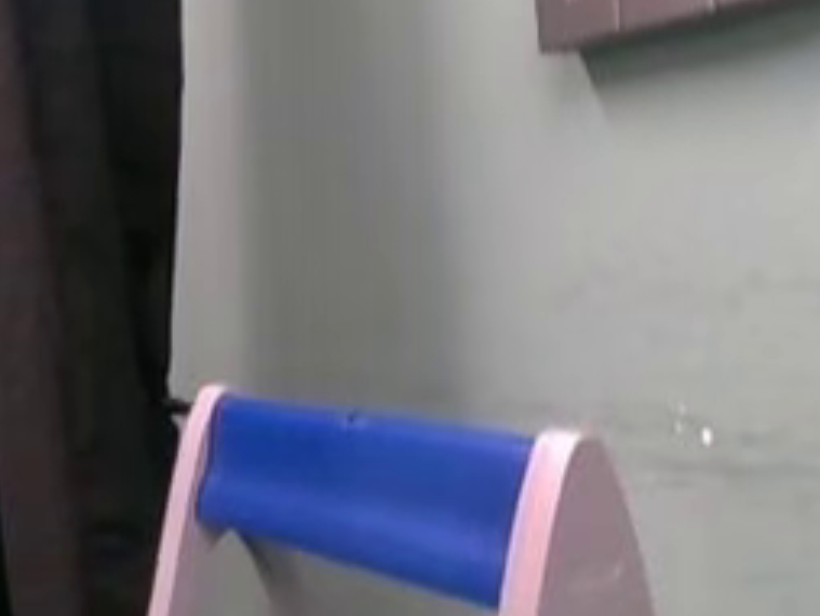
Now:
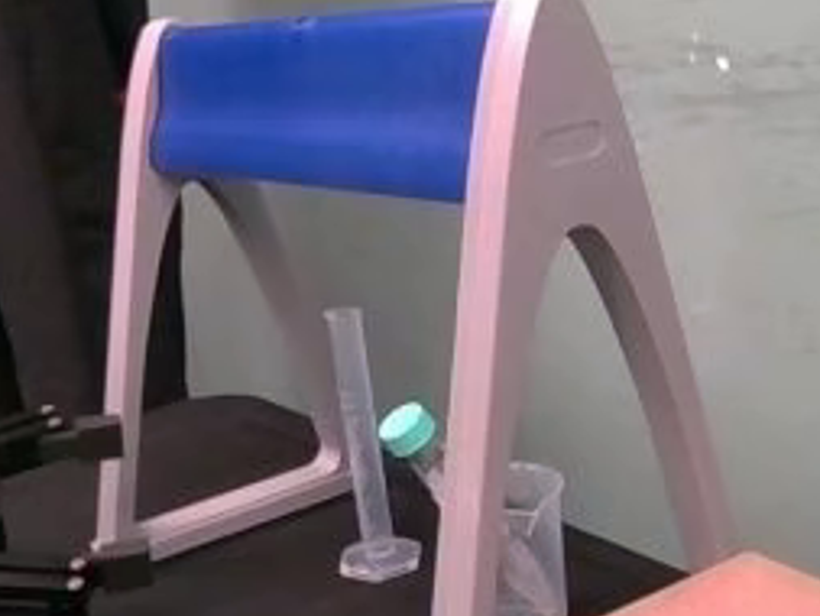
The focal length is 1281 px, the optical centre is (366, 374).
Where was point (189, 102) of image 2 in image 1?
[238, 466]
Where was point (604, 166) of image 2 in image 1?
[619, 589]
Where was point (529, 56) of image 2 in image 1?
[562, 500]
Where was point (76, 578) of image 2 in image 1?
out of view
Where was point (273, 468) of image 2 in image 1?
out of view
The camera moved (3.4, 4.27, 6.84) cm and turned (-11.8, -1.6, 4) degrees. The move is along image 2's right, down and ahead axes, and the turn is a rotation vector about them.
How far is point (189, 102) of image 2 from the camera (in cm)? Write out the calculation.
Match in image 1: (238, 466)
Lens distortion: small
Corrected for the turn = (238, 466) rotated by (11.8, 1.6, -4) degrees = (271, 209)
Disparity in y = 209 - 102 = 107 px
Pixels from centre = 209 - 374 = -165 px
Depth = (focal length * move down - pixels from centre * move ahead) / disparity = (1281 * 4.27 - (-165) * 6.84) / 107 = (5469.87 - (-1128.6)) / 107 = 6598.47 / 107 = 61.7 cm
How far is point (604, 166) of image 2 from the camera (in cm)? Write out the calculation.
Match in image 1: (619, 589)
Lens distortion: small
Corrected for the turn = (619, 589) rotated by (11.8, 1.6, -4) degrees = (658, 305)
Disparity in y = 305 - 166 = 139 px
Pixels from centre = 305 - 374 = -69 px
Depth = (focal length * move down - pixels from centre * move ahead) / disparity = (1281 * 4.27 - (-69) * 6.84) / 139 = (5469.87 - (-471.96)) / 139 = 5941.83 / 139 = 42.7 cm
